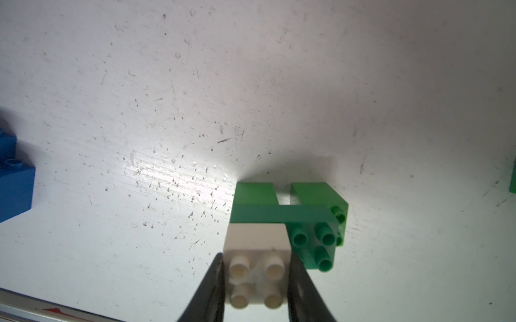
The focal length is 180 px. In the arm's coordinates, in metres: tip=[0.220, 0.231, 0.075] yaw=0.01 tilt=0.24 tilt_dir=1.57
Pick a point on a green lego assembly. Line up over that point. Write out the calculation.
Green lego assembly: pixel (310, 223)
Going straight down, the gripper lands at: (257, 262)
Gap right in the picture: about 0.032 m
Gap up in the picture: about 0.013 m
Picture right, in the arm's axes = (cos(yaw), sin(yaw)) = (cos(0.01), sin(0.01)) = (1.000, 0.010)
Picture up, in the arm's axes = (-sin(yaw), cos(yaw)) = (-0.010, 1.000)
Move = gap right * picture right + gap up * picture up = 0.032 * (1.000, 0.010) + 0.013 * (-0.010, 1.000) = (0.032, 0.013) m
Target = tip + move = (0.220, 0.231) + (0.032, 0.013) = (0.252, 0.244) m
Length of the move = sqrt(0.032^2 + 0.013^2) = 0.035 m
Already lined up (within 0.02 m)? 0.035 >= 0.02, so no
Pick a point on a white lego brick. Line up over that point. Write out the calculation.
White lego brick: pixel (257, 244)
Going straight down, the gripper lands at: (257, 262)
Gap right in the picture: about 0.000 m
Gap up in the picture: about 0.018 m
Picture right, in the arm's axes = (cos(yaw), sin(yaw)) = (cos(0.01), sin(0.01)) = (1.000, 0.010)
Picture up, in the arm's axes = (-sin(yaw), cos(yaw)) = (-0.010, 1.000)
Move = gap right * picture right + gap up * picture up = 0.000 * (1.000, 0.010) + 0.018 * (-0.010, 1.000) = (0.000, 0.018) m
Target = tip + move = (0.220, 0.231) + (0.000, 0.018) = (0.220, 0.249) m
Length of the move = sqrt(0.000^2 + 0.018^2) = 0.018 m
Already lined up (within 0.02 m)? 0.018 < 0.02, so yes
